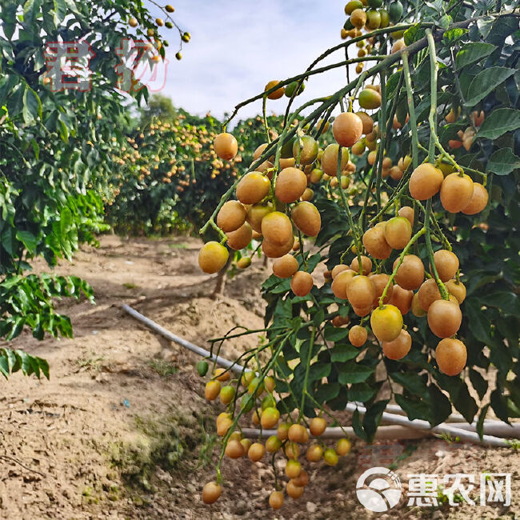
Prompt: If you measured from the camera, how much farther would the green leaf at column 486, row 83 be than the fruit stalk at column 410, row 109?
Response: 116 mm

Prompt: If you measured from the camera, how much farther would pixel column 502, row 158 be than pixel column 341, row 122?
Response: 134 mm

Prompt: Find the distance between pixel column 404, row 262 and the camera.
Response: 569 mm

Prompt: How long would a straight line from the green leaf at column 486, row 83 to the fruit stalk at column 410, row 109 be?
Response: 157 mm

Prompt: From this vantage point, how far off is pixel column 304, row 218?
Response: 577 mm

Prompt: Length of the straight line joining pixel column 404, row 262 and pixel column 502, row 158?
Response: 221 mm

